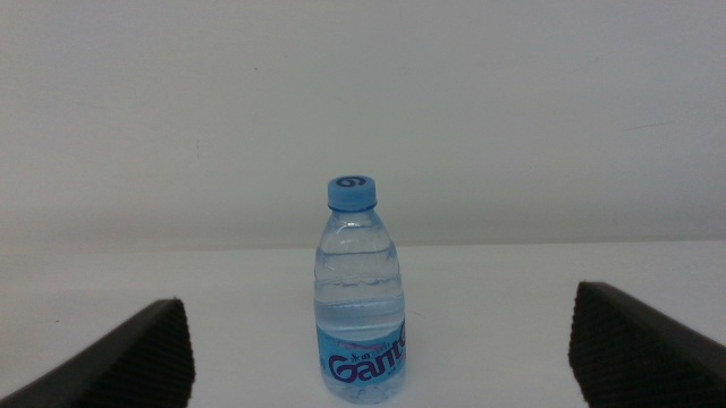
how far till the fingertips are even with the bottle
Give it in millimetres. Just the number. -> 193
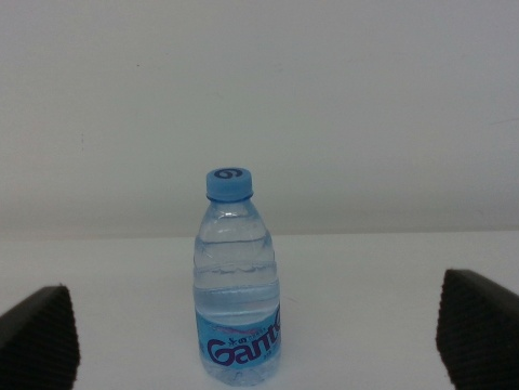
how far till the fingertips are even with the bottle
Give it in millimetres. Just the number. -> 193
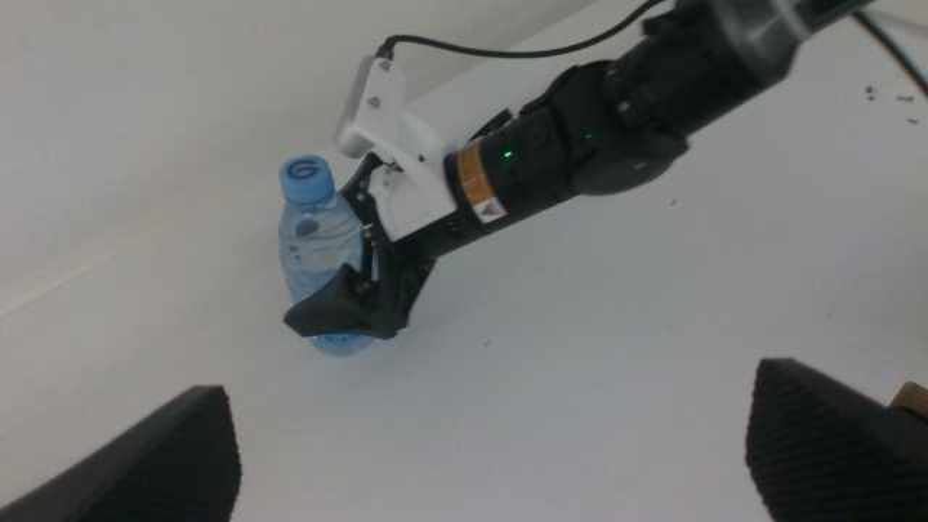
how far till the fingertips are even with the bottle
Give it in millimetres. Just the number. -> 299
